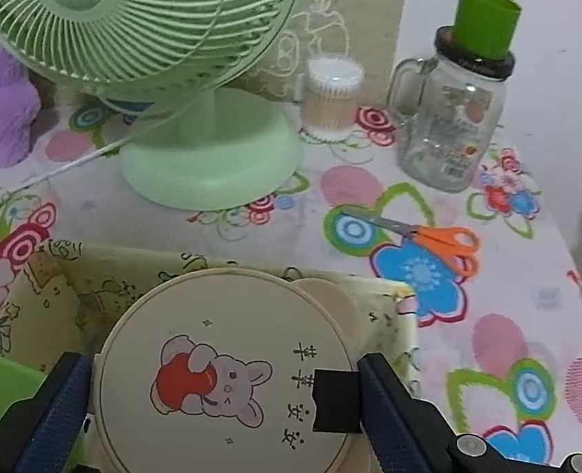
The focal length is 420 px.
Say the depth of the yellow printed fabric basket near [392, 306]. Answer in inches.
8 inches from the camera.

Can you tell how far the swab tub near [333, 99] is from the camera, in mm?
The depth is 386 millimetres.

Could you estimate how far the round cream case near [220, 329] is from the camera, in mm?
It's roughly 116 millimetres from the lens.

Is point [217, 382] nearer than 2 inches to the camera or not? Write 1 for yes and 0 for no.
0

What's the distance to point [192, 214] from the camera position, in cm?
Somewhere near 35 centimetres.

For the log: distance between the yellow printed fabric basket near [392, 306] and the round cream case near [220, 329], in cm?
That's roughly 11 centimetres.

